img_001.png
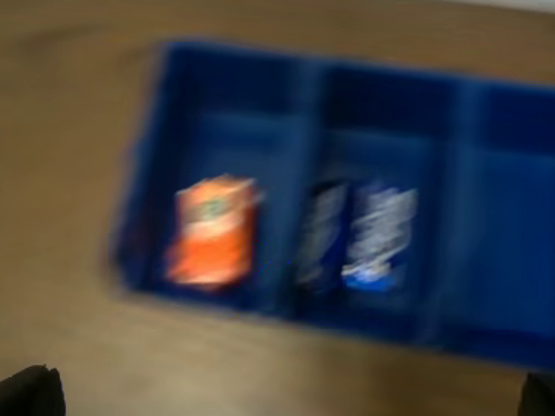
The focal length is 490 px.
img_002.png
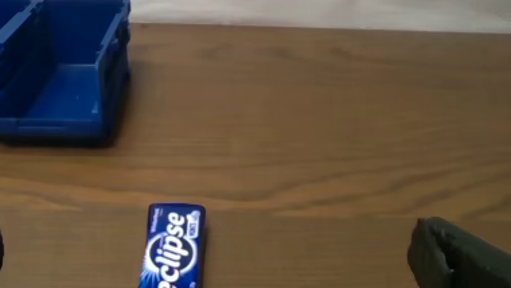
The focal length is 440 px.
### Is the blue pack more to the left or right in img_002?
left

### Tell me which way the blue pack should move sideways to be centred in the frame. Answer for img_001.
left

